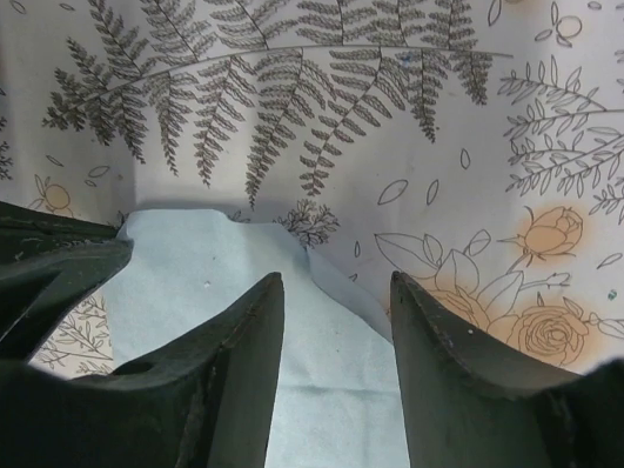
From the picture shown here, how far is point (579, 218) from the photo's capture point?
0.484 ft

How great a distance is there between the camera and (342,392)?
0.186 m

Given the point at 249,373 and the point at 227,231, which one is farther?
the point at 227,231

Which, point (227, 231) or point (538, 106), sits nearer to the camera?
point (538, 106)

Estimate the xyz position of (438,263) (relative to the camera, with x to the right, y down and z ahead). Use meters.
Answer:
(0.045, 0.011, 0.162)

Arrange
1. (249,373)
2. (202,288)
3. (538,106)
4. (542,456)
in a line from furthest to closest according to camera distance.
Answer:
(202,288)
(538,106)
(249,373)
(542,456)

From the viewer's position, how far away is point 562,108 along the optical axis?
0.455 ft

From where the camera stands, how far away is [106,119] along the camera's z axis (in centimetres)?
16.9

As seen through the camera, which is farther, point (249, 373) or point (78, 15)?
point (78, 15)

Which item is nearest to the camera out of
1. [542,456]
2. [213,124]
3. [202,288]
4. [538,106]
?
[542,456]

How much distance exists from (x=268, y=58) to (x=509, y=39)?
7.6 cm

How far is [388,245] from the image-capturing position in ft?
0.536

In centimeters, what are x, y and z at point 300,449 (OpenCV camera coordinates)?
(-0.5, 9.3, 19.9)

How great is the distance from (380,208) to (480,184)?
0.113 feet

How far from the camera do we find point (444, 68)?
142mm

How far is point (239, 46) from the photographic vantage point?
15.2cm

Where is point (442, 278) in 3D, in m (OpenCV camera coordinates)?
(0.047, 0.016, 0.163)

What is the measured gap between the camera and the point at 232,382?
0.082 m

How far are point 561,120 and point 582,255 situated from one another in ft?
0.154

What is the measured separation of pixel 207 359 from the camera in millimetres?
80

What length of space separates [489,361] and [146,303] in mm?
150

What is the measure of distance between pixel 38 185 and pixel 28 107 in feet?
0.096

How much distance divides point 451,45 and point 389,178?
0.046m
